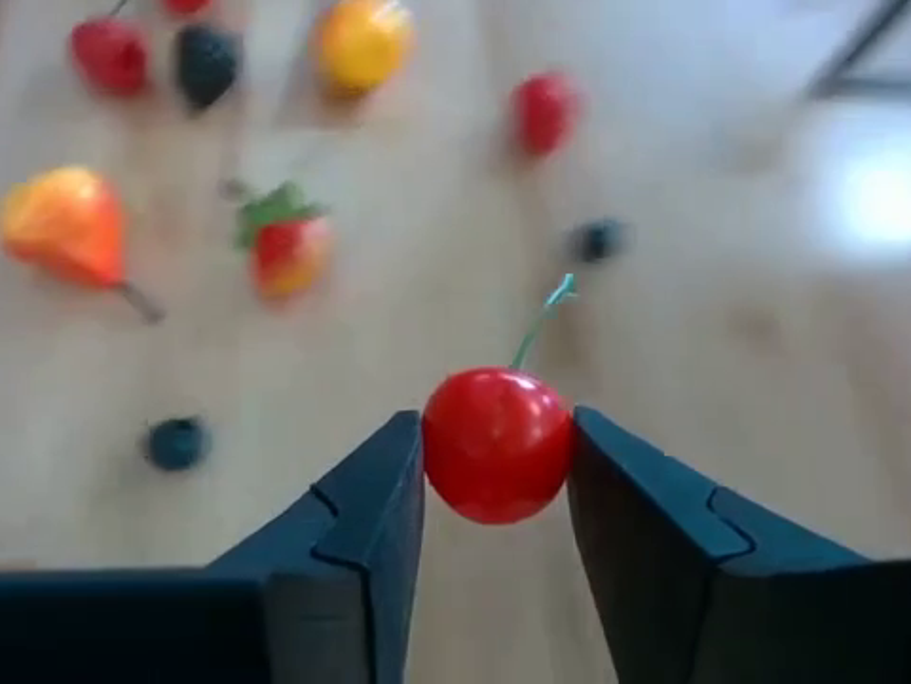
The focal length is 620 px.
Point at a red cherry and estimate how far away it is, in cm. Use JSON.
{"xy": [496, 443], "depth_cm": 9.6}
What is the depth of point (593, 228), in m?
0.209
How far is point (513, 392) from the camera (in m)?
0.100
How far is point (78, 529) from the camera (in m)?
0.158
